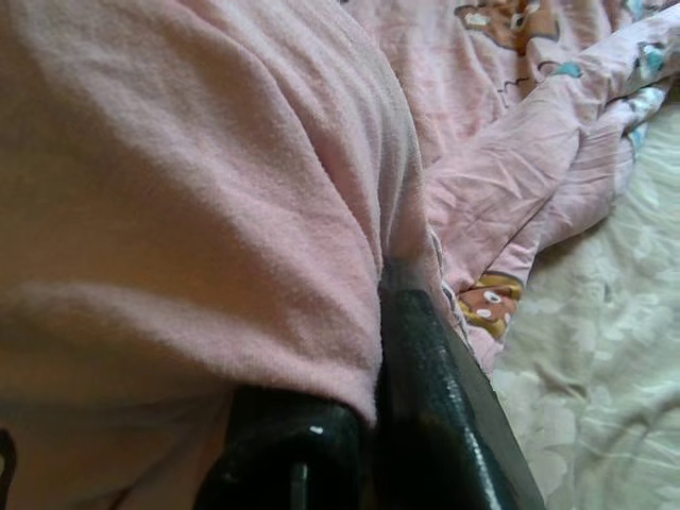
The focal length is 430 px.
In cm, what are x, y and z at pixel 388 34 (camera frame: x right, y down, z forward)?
(6.6, -28.7, 56.1)

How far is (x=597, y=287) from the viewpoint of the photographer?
1.278 feet

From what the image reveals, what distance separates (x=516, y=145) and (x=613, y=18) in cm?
44.0

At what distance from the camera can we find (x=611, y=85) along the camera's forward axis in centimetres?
45.1

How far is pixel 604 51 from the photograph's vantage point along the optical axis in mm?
485

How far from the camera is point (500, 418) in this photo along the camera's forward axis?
62 millimetres

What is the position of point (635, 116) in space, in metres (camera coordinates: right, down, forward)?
(0.332, -0.150, 0.470)

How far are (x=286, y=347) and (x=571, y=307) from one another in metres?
0.38

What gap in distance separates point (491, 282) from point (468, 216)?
0.06m

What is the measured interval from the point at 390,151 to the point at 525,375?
30.0cm

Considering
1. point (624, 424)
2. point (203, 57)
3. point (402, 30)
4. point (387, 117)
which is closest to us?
point (203, 57)

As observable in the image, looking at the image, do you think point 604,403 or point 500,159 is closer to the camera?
point 604,403

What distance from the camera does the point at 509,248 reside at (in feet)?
1.13

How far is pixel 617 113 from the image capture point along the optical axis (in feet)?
1.48

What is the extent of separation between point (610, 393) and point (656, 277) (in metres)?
0.15

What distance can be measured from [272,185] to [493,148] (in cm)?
38.2

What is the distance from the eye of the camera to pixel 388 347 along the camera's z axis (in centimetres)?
6.3

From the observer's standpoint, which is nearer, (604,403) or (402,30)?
(604,403)

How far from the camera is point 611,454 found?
1.008ft

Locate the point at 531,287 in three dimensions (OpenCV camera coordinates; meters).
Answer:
(0.173, 0.033, 0.380)

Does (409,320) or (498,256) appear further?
(498,256)

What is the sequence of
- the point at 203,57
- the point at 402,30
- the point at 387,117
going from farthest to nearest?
the point at 402,30 > the point at 387,117 > the point at 203,57

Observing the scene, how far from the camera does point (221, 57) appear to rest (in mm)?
60
